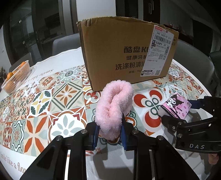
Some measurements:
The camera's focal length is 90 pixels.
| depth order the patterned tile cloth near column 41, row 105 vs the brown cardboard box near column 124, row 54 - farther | the patterned tile cloth |
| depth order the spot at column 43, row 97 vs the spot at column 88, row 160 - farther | the spot at column 43, row 97 |
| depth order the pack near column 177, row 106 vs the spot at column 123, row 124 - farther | the pack near column 177, row 106 |
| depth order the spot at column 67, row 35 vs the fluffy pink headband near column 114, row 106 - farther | the spot at column 67, row 35 |
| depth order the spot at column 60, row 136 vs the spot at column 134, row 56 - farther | the spot at column 134, row 56 |
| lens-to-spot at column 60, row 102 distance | 17 centimetres |
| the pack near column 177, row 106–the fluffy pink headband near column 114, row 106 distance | 12 centimetres |
